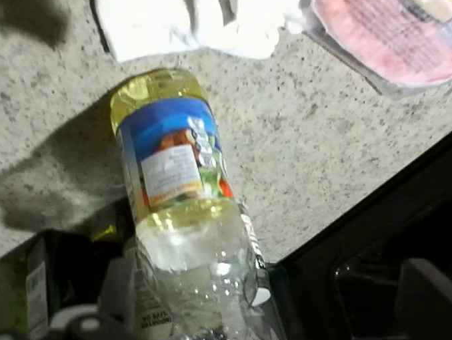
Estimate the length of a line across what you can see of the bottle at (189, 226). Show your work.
True size: about 7.1 cm
Endpoints: (137, 242), (239, 212)
Size in pixels = sqrt((239 - 137)^2 + (242 - 212)^2) = 106 px
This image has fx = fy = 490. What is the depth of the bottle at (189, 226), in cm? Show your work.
Depth = focal length * true size / size in pixels = 490 * 7.1 / 106 = 32.8 cm
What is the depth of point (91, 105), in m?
0.37
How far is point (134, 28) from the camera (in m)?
0.31
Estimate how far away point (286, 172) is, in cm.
50.7
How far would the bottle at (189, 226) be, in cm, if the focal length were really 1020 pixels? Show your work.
Depth = focal length * true size / size in pixels = 1020 * 7.1 / 106 = 68.3 cm
